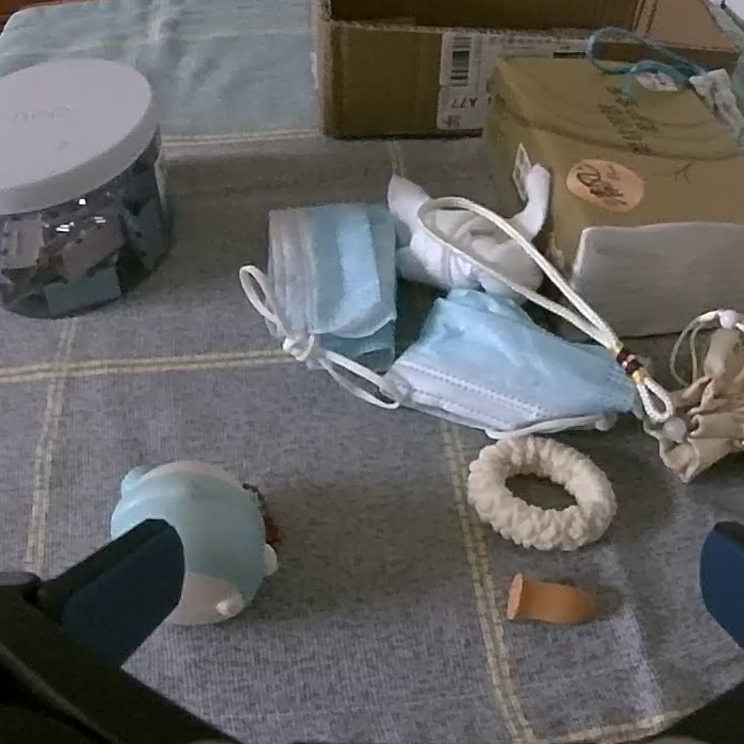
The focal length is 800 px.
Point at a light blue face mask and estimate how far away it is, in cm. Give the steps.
Location: (325, 300)
Opposite edges: (251, 304), (395, 305)
Apparent span = sqrt((395 - 251)^2 + (305 - 304)^2) = 144 px
Real span: about 5.4 cm
Depth = focal length * real span / apparent span = 800 * 5.4 / 144 = 30.0 cm
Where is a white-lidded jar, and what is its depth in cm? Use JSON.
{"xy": [47, 155], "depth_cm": 27.2}
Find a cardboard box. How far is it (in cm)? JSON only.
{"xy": [667, 228], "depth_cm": 28.2}
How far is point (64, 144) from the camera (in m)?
0.278
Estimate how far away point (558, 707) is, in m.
0.217
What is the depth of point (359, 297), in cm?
28.7
